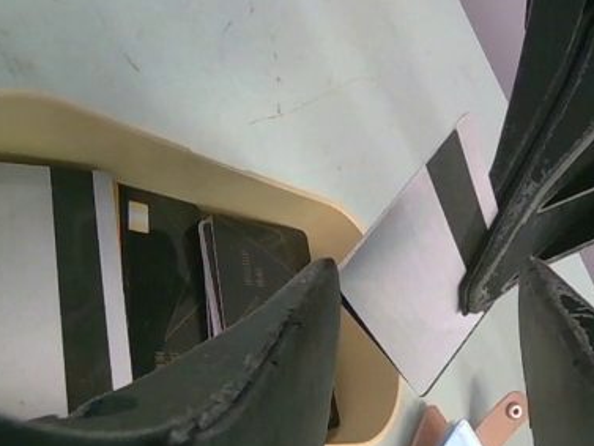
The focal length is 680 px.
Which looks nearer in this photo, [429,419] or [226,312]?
[226,312]

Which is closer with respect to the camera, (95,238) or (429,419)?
(95,238)

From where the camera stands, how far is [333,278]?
13.3cm

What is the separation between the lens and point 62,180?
231 mm

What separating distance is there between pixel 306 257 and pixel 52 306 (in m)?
0.115

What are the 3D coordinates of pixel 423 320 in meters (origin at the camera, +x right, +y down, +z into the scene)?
(0.037, 0.028, 0.194)

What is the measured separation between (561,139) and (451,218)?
43mm

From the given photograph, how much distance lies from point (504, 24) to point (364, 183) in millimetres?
397

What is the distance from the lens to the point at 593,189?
20.9 cm

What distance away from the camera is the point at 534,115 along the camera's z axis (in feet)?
0.634

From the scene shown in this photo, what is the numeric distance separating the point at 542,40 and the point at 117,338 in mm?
158

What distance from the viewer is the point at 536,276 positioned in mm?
123

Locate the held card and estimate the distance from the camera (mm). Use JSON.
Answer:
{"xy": [407, 268], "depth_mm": 179}

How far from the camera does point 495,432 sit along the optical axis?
1.277 feet

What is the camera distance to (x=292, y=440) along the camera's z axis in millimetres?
96

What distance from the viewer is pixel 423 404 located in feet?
1.198

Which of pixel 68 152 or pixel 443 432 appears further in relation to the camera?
pixel 443 432

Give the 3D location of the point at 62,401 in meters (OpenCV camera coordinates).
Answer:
(-0.063, 0.049, 0.207)
